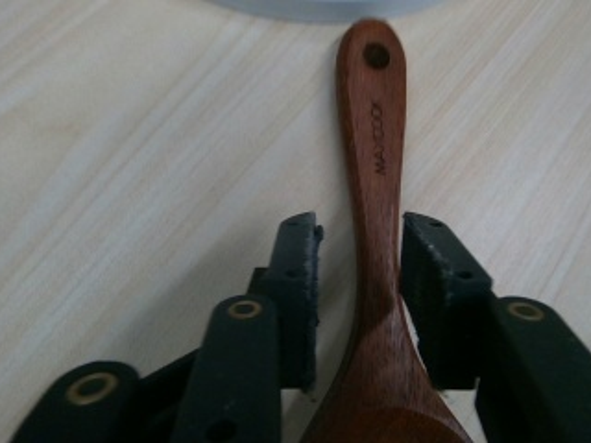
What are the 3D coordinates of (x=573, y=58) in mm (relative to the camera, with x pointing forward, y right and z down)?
(150, 110, -65)

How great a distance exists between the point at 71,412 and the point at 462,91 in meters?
0.148

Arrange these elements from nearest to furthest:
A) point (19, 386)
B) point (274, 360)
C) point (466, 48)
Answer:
point (274, 360), point (19, 386), point (466, 48)

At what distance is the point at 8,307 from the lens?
4.89 inches

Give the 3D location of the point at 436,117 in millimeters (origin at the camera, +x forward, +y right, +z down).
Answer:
(142, 51, -38)

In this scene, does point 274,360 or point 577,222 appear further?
point 577,222

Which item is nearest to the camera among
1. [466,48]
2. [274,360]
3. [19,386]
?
[274,360]

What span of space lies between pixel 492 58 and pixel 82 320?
16.9 centimetres

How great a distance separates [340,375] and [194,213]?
68 millimetres

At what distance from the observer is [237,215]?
132mm

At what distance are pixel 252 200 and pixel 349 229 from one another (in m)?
0.034

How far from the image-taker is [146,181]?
13.3 cm

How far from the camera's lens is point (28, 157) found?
0.434 feet

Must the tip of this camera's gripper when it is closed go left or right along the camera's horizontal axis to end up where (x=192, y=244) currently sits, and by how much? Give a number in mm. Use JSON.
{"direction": "left", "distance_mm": 50}

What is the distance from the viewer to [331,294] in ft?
0.416

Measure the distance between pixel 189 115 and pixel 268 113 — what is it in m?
0.027

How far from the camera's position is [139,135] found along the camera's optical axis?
0.444 feet

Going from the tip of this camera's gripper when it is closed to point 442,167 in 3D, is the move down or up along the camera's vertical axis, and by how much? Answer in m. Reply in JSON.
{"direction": "up", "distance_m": 0.027}

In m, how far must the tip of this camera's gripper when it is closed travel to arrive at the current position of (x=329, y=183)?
0.032

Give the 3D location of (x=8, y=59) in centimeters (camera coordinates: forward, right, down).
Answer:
(13.8, -9.4, -5.3)

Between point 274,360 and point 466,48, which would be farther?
point 466,48

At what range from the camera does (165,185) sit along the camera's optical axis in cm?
13.3

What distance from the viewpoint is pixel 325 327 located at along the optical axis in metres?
0.123

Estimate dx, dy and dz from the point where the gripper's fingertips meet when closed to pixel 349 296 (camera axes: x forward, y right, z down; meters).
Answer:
(0.011, -0.001, 0.016)

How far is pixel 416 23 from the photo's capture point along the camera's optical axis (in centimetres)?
14.9

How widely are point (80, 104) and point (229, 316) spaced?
10.5 centimetres

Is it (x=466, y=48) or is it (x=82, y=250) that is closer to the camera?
(x=82, y=250)
